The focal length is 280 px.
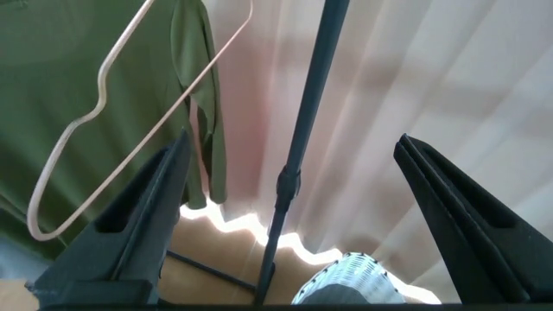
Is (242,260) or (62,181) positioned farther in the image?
(242,260)

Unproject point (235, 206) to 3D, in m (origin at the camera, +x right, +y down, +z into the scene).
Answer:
(-0.164, 0.212, 1.167)

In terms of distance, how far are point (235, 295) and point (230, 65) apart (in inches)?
30.89

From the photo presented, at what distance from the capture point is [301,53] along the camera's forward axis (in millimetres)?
605

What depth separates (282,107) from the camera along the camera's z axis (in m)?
0.743

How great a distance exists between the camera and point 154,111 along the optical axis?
0.543m

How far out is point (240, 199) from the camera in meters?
1.163

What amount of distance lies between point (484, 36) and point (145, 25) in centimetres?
60.3

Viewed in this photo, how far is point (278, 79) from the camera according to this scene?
673 mm

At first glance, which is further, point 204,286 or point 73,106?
point 204,286

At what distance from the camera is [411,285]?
1.078 meters

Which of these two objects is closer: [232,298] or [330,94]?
[330,94]

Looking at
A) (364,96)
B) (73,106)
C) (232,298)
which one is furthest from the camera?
(232,298)

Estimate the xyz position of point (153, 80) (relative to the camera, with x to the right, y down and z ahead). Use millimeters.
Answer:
(-215, -133, 493)

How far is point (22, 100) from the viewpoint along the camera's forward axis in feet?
1.289

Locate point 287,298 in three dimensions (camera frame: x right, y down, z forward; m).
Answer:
(0.046, 0.534, 1.043)

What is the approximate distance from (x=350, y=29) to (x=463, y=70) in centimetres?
26.7

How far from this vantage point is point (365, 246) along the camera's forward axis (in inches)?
43.49

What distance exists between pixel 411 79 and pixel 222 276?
883mm

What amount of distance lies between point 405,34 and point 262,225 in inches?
33.81

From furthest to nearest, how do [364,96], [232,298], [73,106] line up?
[232,298]
[364,96]
[73,106]

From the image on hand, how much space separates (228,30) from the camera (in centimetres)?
59.8

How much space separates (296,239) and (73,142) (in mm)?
898
